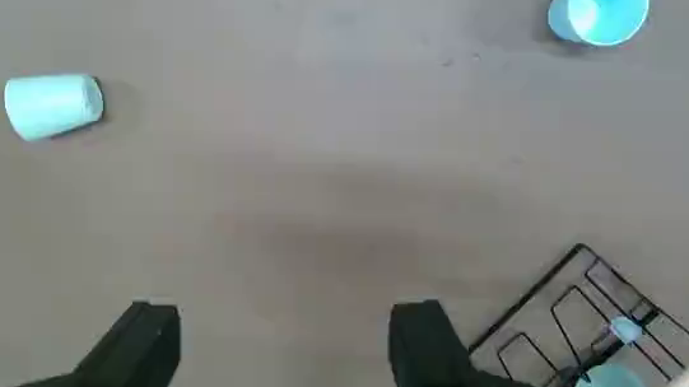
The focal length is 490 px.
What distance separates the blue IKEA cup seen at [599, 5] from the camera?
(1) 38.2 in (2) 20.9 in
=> 2
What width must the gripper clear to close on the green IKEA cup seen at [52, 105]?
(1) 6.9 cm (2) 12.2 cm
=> 1
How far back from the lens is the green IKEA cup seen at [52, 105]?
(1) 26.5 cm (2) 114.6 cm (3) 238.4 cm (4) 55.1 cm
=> 4
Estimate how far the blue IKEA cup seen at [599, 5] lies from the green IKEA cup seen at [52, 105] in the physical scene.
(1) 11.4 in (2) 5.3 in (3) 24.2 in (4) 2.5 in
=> 3
